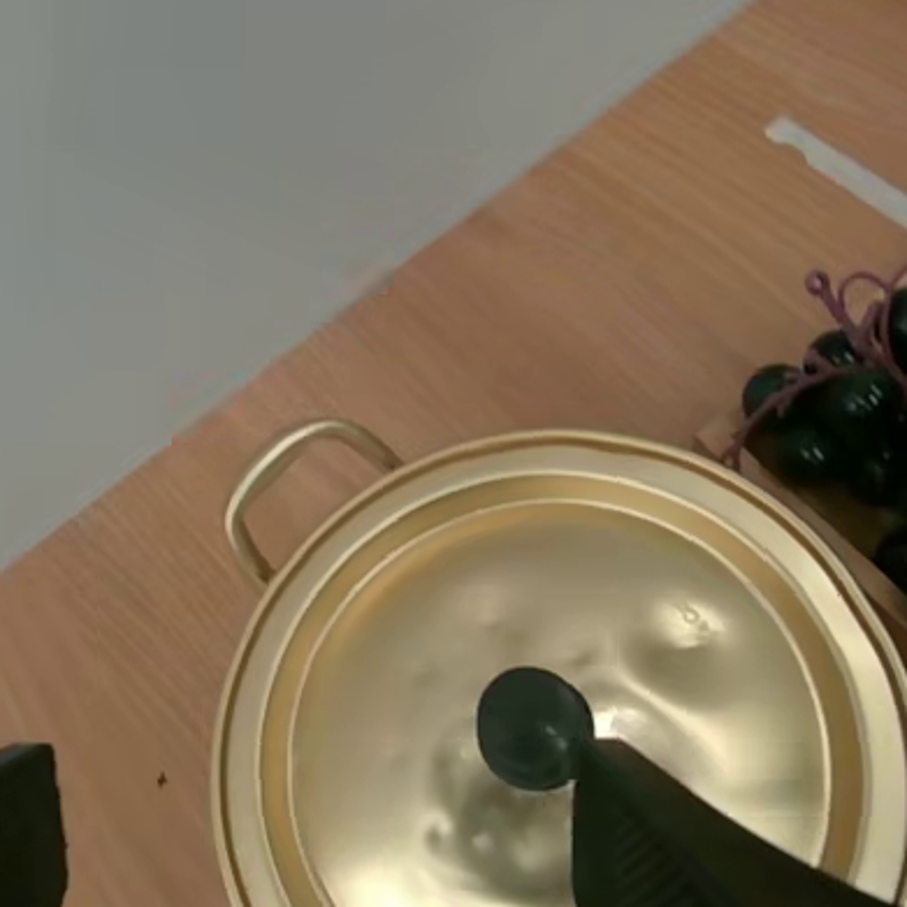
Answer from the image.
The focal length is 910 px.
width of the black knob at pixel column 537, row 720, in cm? Maybe 2.6 cm.
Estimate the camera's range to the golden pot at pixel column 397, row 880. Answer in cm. It's roughly 21.7 cm from the lens.
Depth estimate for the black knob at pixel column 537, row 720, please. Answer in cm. 19.5 cm or so.
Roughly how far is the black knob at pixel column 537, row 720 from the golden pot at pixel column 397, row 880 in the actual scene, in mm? Roughly 57 mm in a straight line.
